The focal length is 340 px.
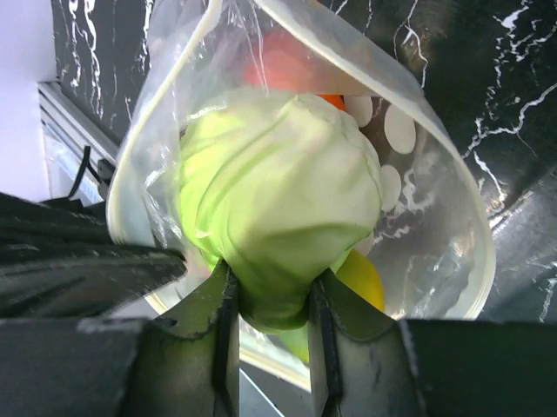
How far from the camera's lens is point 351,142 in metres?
0.12

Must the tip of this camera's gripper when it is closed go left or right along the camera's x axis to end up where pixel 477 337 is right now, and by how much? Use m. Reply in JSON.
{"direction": "right", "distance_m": 0.021}

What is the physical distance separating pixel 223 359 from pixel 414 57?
8.21 inches

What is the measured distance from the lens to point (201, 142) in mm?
126

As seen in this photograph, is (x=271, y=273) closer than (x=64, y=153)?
Yes

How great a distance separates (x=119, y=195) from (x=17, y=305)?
0.05m

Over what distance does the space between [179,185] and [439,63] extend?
0.17 meters

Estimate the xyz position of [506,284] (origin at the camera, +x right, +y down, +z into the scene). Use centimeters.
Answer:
(14.4, 4.6, 21.6)

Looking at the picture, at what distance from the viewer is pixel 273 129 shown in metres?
0.11

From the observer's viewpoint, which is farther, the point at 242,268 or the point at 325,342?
the point at 242,268

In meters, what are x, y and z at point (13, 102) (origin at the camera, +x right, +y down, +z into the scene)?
(-0.454, -0.187, 0.570)

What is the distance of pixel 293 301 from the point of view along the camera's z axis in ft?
0.37

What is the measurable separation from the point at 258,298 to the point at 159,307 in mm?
56

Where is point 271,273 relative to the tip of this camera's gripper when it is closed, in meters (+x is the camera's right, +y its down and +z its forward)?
(-0.001, 0.000, -0.042)

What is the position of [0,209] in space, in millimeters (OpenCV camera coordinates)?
(-85, -1, 101)

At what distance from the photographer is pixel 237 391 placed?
0.296 ft

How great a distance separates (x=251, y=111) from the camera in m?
0.12

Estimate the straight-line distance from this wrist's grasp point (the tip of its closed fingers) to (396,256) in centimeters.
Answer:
14.2

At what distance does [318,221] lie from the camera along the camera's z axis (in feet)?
0.35

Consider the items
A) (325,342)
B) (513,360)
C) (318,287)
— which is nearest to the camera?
(513,360)

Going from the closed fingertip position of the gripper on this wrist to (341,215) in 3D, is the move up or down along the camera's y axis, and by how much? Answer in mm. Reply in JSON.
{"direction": "up", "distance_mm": 18}

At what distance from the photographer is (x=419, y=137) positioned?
22.0 cm

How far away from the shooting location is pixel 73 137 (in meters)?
0.55

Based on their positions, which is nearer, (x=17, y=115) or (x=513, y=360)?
(x=513, y=360)

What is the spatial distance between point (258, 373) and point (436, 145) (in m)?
0.35

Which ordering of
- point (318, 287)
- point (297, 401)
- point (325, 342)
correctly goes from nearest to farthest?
point (325, 342), point (318, 287), point (297, 401)

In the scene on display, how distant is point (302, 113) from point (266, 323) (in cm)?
7.3
